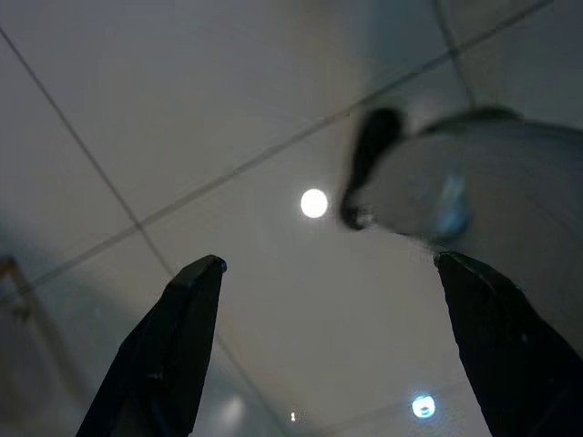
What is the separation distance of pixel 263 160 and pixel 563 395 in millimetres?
585

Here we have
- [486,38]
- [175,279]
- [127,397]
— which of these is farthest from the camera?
[486,38]

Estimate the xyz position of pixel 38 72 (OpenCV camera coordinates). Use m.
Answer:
(-0.418, -0.240, 0.602)

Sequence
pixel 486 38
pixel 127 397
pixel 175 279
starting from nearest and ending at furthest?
pixel 127 397 < pixel 175 279 < pixel 486 38

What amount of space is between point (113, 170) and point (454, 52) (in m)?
0.589

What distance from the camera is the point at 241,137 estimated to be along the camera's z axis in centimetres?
62.1

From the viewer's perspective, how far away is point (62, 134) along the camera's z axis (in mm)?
636

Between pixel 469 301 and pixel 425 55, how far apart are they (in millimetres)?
543

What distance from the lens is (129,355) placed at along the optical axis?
2.75 inches

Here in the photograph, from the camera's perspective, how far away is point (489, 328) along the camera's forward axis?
0.083 meters

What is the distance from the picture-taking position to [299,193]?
2.092ft

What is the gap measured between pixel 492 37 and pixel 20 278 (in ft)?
3.136

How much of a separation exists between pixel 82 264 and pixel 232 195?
0.343 metres

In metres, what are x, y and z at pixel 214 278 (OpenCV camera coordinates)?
(-0.023, 0.017, 0.105)

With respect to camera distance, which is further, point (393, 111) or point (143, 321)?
point (393, 111)

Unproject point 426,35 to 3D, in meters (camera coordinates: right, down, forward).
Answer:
(0.192, -0.269, 0.537)

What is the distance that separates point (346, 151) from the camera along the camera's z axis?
0.604 metres

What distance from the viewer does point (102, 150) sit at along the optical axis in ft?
2.106

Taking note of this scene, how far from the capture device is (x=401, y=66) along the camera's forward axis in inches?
21.78

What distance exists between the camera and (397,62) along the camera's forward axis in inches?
21.76

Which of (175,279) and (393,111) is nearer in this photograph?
(175,279)

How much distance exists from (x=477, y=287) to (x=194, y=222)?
626 mm

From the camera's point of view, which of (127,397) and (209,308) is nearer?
(127,397)
